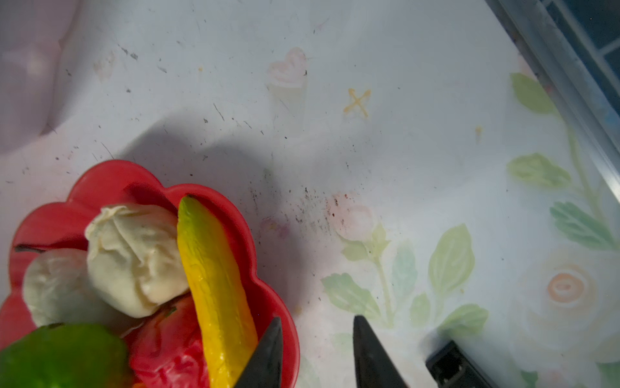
fingers -> the red plate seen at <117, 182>: lateral, vertical, depth? Answer: 15.4 cm left, 2.3 cm up and 9.4 cm forward.
fingers -> the red fruit seen at <166, 357>: lateral, vertical, depth? Answer: 9.3 cm left, 5.9 cm down and 1.9 cm forward.
fingers -> the green fruit seen at <65, 356>: lateral, vertical, depth? Answer: 13.6 cm left, 3.8 cm down and 0.7 cm forward.
